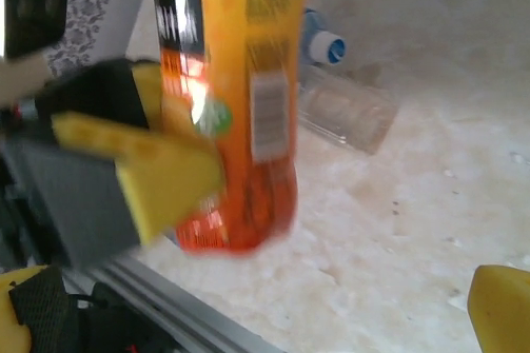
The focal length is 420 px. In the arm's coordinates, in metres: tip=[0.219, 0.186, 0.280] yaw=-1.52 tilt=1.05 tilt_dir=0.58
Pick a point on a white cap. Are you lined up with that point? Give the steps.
White cap: pixel (326, 46)
Where the gripper would land if it went straight down: (521, 294)
Offset right in the picture: about -0.109 m
Offset up in the picture: about 0.223 m
Picture right, in the arm's axes = (cos(yaw), sin(yaw)) = (cos(-1.52), sin(-1.52)) = (0.051, -0.999)
Picture up, in the arm's axes = (-sin(yaw), cos(yaw)) = (0.999, 0.051)
Move = offset right * picture right + offset up * picture up = -0.109 * (0.051, -0.999) + 0.223 * (0.999, 0.051) = (0.217, 0.120) m
New position = tip + move = (0.219, 0.186) + (0.217, 0.120) = (0.436, 0.306) m
Length of the move = sqrt(0.217^2 + 0.120^2) = 0.248 m
Lined up (within 0.02 m)? 0.248 >= 0.02, so no
